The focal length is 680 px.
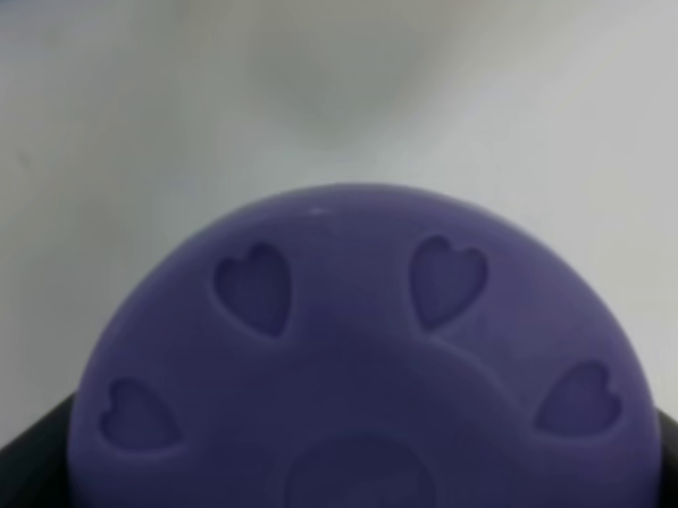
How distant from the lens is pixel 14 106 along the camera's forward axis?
0.747 ft

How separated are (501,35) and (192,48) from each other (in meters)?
0.10

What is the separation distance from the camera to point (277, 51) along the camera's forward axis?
8.70 inches

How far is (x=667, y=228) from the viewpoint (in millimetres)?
225

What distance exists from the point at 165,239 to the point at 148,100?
0.150 feet

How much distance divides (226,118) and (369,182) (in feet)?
0.17

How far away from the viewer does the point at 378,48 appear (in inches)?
8.69

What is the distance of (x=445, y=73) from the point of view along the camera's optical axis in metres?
0.22

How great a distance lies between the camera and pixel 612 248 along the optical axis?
228 mm

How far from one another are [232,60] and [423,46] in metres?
0.06

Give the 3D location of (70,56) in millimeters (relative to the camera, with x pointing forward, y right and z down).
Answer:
(224, -87, -64)

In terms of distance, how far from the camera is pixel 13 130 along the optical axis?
229 mm

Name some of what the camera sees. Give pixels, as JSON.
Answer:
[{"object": "lid", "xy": [358, 364]}]

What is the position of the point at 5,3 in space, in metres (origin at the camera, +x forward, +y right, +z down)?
(0.224, -0.109, -0.081)

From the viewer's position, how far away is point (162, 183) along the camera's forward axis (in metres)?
0.23
